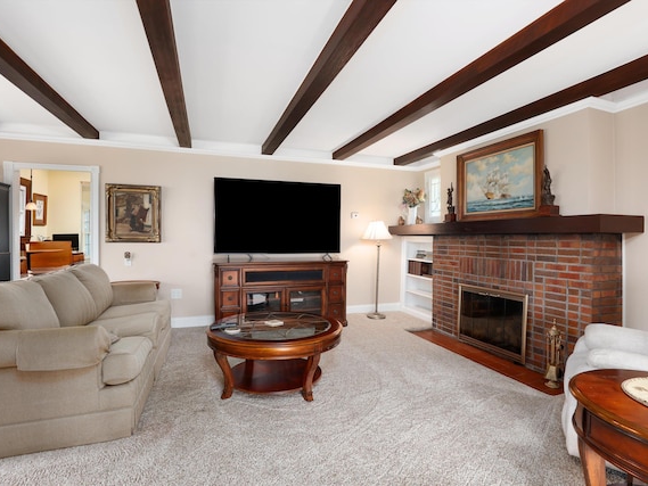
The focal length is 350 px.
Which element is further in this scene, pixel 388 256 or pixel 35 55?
pixel 388 256

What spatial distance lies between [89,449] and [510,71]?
11.6 ft

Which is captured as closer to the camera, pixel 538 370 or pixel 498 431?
pixel 498 431

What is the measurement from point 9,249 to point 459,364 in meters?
4.80

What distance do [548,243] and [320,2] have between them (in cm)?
265

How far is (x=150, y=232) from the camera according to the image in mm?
4278

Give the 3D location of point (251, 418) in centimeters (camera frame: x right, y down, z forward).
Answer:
(-46, 111, 222)

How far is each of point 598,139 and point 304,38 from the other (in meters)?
2.52

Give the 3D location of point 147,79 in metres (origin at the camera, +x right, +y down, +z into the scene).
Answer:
(-1.36, -1.26, 2.72)

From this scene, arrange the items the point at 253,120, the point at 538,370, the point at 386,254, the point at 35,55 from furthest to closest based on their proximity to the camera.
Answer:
the point at 386,254
the point at 253,120
the point at 538,370
the point at 35,55

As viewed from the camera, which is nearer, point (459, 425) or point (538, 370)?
point (459, 425)

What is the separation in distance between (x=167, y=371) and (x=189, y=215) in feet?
6.84

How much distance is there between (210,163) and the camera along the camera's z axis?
4.49 meters

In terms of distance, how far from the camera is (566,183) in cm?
297

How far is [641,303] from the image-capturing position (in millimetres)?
2758

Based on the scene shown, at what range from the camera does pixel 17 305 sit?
1964 mm

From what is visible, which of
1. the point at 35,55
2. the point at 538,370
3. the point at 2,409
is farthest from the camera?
the point at 538,370

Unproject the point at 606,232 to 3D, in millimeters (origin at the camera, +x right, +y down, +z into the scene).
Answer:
(2147, -77, 2604)

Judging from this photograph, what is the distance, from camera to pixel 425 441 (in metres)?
1.98

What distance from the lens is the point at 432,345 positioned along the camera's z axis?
3.77 m

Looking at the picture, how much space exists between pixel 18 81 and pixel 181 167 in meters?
1.88

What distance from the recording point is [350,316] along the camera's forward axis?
500cm

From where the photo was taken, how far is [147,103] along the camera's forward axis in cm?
322
